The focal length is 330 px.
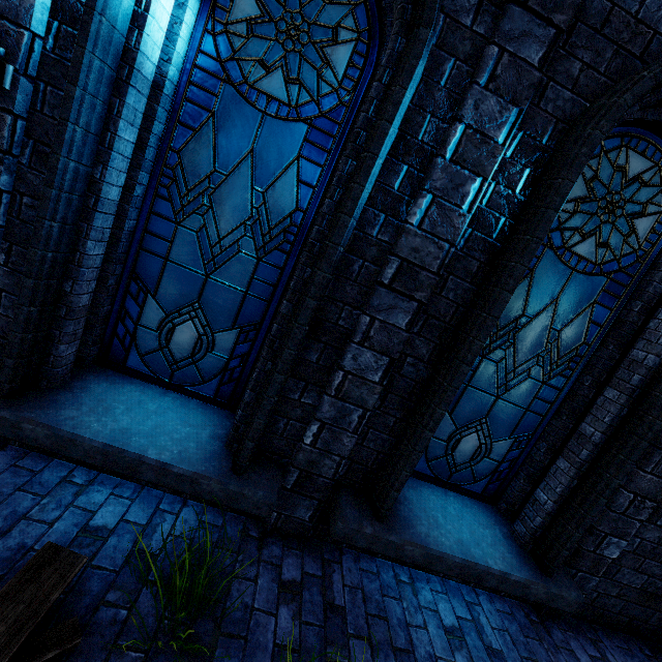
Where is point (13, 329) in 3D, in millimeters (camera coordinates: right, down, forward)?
(-2125, -10, 2219)

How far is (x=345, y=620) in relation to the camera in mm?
2547

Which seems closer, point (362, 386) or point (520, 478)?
point (362, 386)

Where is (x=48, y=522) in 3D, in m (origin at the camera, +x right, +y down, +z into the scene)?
(-1.97, 1.34, 2.30)

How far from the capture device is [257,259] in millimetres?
2850

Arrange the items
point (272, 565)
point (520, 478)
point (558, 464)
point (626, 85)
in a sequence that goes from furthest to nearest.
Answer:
point (520, 478) → point (558, 464) → point (272, 565) → point (626, 85)

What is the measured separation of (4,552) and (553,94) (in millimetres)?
4674

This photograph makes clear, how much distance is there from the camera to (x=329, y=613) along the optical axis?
2.54 meters

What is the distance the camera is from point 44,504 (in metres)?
2.41

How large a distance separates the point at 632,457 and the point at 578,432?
413 millimetres

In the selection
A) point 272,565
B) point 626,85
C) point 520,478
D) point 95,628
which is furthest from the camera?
point 520,478

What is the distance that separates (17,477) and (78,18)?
3176mm

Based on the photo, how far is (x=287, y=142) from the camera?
2.63m

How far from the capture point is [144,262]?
9.20ft

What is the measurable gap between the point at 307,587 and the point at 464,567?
1.34 m

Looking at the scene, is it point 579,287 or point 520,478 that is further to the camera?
point 520,478

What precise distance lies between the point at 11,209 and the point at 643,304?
5164 millimetres

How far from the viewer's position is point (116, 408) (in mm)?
2676

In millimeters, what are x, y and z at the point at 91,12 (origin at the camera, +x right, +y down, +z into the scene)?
(-1313, -1745, 1815)

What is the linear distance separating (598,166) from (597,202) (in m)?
0.29

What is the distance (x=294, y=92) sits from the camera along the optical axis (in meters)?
2.55

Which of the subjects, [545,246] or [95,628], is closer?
[95,628]

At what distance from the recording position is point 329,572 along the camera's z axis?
2.87 metres
